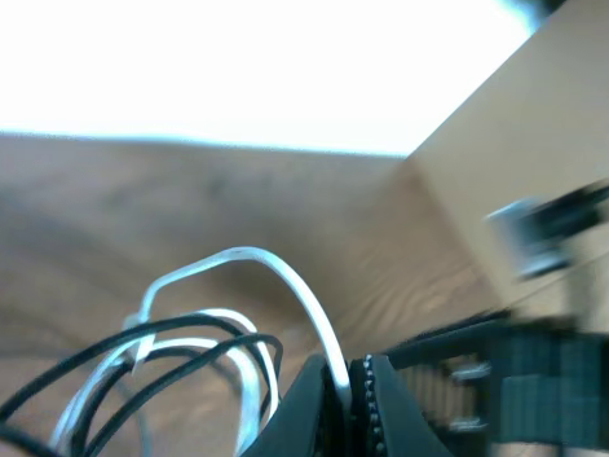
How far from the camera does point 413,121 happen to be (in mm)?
853

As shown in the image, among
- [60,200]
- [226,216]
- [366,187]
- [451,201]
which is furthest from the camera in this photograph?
[451,201]

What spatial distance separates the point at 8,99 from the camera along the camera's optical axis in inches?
17.99

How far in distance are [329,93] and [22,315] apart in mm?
487

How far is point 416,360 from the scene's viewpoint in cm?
17.8

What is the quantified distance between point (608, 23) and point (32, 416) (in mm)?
935

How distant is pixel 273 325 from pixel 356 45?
400mm

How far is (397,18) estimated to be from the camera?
57.6 cm

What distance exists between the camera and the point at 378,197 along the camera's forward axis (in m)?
0.810

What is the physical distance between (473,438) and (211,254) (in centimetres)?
40.8

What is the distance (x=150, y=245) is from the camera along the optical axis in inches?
19.16

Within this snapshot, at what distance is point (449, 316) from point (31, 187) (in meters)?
0.627

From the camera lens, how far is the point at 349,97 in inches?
27.36

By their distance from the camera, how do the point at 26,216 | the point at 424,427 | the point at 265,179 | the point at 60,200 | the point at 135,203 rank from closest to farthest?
the point at 424,427 < the point at 26,216 < the point at 60,200 < the point at 135,203 < the point at 265,179

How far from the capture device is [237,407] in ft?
1.431

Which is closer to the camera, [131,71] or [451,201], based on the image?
[131,71]

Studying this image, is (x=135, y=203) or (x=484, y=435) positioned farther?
(x=135, y=203)

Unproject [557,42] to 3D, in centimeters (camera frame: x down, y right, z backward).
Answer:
(-34.3, 46.5, -72.2)

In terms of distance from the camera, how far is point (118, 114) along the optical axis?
527 mm

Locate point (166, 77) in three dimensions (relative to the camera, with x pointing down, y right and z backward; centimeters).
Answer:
(-17.6, -16.0, -50.7)

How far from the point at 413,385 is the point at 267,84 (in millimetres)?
499

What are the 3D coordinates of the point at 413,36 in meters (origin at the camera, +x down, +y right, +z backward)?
(-0.292, 0.166, -0.625)
